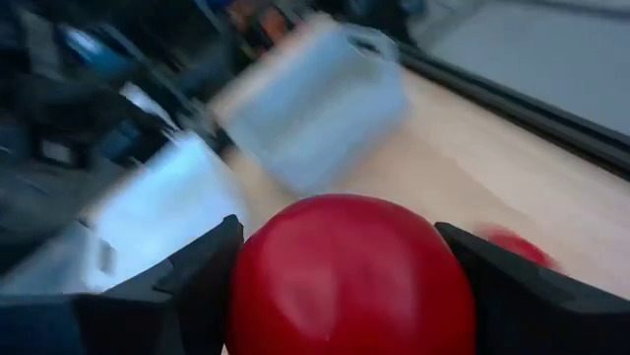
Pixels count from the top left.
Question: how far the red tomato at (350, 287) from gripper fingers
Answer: 4.3cm.

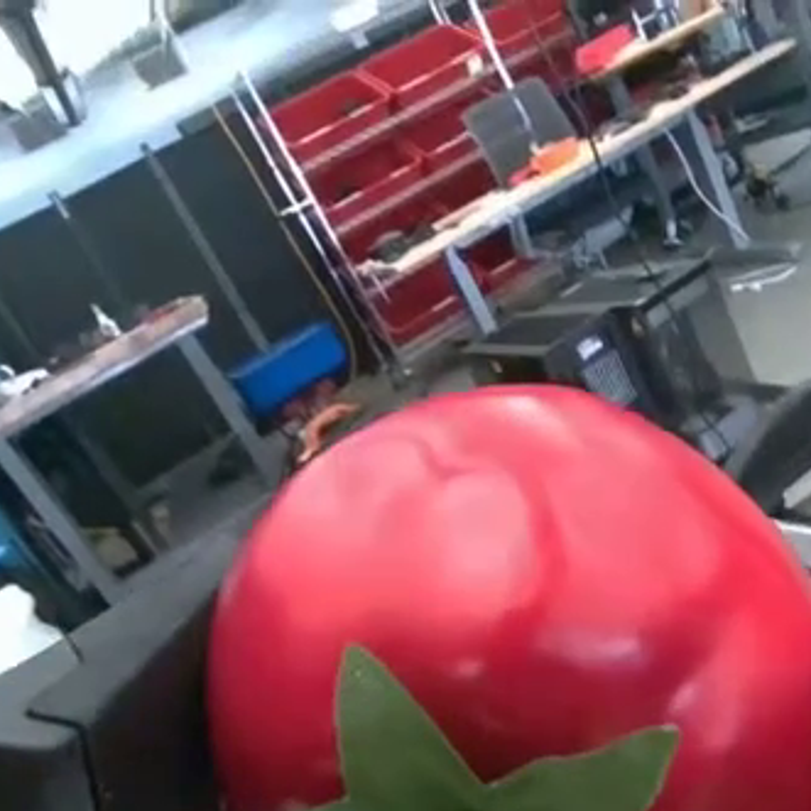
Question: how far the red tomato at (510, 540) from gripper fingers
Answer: 4.2cm.

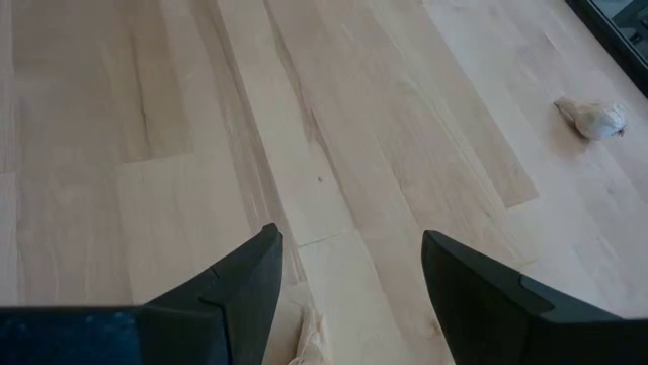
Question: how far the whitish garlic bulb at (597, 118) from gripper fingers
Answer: 36.3cm.

